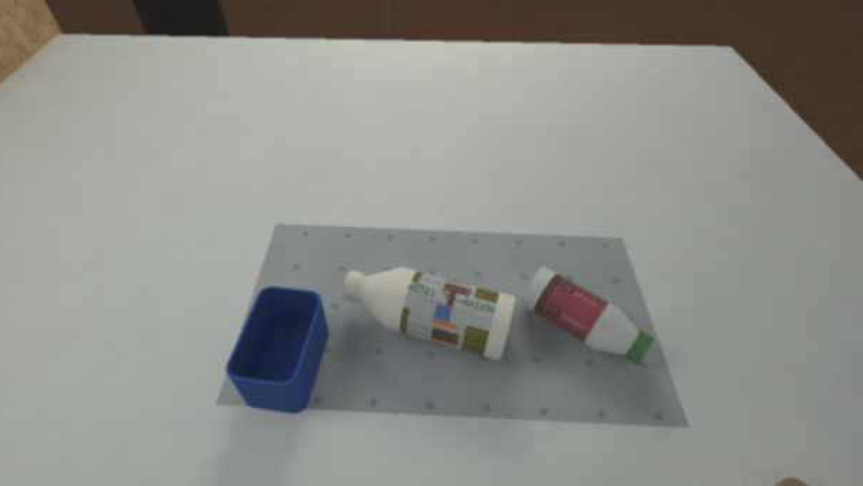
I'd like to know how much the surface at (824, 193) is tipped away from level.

0 deg

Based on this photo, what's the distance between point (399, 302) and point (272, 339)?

14 centimeters

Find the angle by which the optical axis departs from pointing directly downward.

42 deg

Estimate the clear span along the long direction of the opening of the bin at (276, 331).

9 centimeters

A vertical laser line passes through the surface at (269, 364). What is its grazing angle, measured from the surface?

90 deg

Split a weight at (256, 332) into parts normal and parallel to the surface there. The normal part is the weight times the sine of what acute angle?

0 deg

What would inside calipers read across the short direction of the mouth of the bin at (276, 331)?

6 centimeters

